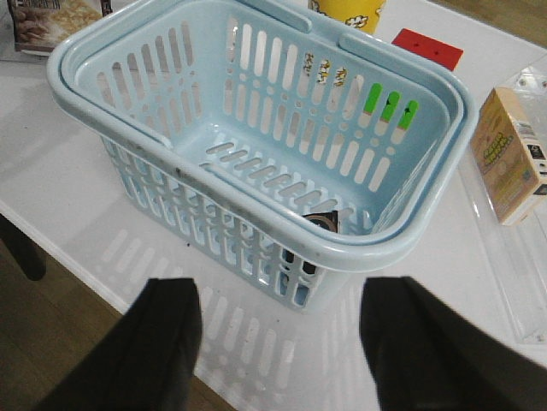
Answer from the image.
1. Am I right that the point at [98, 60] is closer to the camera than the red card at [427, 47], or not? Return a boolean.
True
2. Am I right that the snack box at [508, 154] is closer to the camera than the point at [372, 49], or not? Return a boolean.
False
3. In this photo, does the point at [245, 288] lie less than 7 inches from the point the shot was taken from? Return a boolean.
False
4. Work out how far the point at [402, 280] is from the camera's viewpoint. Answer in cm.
11.0 centimeters
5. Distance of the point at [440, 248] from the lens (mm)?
482 millimeters
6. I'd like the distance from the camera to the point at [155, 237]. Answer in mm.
456 millimeters
